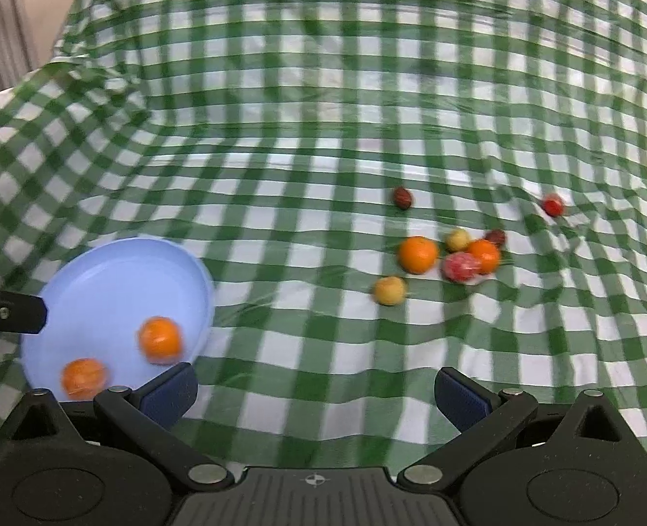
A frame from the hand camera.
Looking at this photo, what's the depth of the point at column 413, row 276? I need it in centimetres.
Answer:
About 36.0 cm.
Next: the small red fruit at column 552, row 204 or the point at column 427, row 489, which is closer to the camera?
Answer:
The point at column 427, row 489.
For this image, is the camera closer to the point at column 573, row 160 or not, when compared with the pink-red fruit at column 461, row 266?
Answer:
No.
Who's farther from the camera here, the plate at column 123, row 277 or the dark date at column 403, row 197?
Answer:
The dark date.
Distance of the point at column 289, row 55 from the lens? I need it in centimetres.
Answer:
About 51.6 cm.
